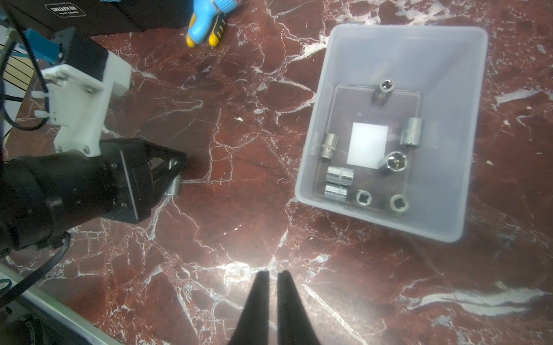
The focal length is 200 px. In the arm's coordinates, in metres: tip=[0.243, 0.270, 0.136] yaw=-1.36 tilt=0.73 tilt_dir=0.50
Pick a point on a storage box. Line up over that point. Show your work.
Storage box: at (404, 54)
Where the gripper would land: (300, 247)
Gap right in the picture ≈ 0.101 m
Gap up in the picture ≈ 0.161 m
Picture right, in the arm's axes = (cos(yaw), sin(yaw)) = (cos(-1.36), sin(-1.36)) = (0.209, -0.978)
Picture up, in the arm's axes = (-sin(yaw), cos(yaw)) = (0.978, 0.209)
Move = gap right × picture right + gap up × picture up = 0.101 × (0.209, -0.978) + 0.161 × (0.978, 0.209) = (0.179, -0.065) m
Target = tip + move = (0.243, 0.270) + (0.179, -0.065) = (0.422, 0.205) m
Length of the move = √(0.179² + (-0.065)²) = 0.190 m
Already lined up (within 0.02 m)? 0.190 ≥ 0.02, so no
